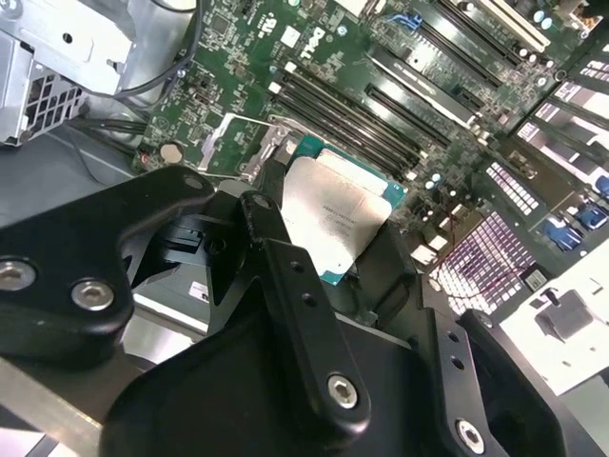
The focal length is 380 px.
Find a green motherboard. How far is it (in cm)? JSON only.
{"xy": [276, 59], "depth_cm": 31.7}
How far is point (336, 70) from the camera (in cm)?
32.1
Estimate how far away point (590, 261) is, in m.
0.232
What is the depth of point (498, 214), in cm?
33.9
